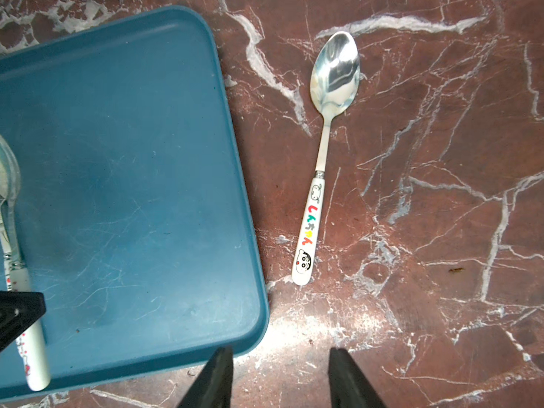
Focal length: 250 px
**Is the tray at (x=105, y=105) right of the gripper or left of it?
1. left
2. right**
1

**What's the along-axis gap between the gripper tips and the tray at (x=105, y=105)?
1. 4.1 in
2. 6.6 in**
2

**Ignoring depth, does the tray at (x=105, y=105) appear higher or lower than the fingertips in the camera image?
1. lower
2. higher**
2

